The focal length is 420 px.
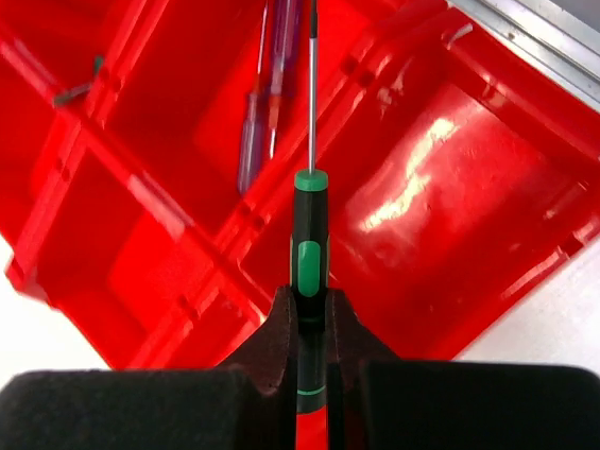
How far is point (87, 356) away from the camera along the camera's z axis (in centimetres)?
39.1

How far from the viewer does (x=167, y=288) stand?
0.340m

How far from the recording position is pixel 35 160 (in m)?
0.380

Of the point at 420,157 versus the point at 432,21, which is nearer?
the point at 432,21

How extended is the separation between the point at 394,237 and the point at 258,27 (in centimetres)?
16.8

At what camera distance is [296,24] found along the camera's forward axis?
0.263 m

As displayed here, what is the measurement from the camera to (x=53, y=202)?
10.72 inches

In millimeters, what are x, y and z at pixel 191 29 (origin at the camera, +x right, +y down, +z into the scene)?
(-64, -115, 250)

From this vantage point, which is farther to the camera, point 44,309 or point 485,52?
point 44,309

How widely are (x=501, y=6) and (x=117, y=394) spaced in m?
0.292

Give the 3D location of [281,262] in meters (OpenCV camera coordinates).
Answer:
(-0.010, 0.021, 0.237)

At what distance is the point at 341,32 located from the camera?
0.871 feet

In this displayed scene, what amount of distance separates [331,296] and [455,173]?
14.9cm

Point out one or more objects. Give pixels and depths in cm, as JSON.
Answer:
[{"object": "green-black screwdriver", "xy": [308, 259], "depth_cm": 12.7}, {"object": "thin red-handled screwdriver", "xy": [255, 116], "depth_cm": 27.9}, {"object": "red tray", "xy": [472, 189], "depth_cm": 24.3}]

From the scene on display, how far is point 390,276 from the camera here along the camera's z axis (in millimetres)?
267

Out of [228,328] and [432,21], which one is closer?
[432,21]

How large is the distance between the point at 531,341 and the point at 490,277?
0.048m

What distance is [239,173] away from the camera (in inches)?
11.41
